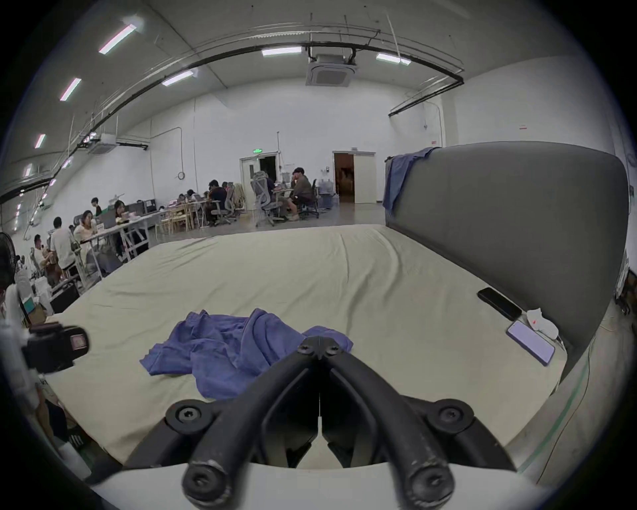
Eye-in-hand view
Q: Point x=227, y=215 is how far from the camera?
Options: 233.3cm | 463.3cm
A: 463.3cm
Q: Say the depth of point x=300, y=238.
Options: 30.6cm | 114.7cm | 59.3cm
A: 114.7cm
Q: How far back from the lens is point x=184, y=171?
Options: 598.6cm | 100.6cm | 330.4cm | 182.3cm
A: 598.6cm
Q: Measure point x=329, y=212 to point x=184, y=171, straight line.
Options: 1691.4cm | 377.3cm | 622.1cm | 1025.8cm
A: 622.1cm
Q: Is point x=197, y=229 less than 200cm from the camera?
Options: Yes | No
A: No
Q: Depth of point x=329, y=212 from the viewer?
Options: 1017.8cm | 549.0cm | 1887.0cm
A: 549.0cm
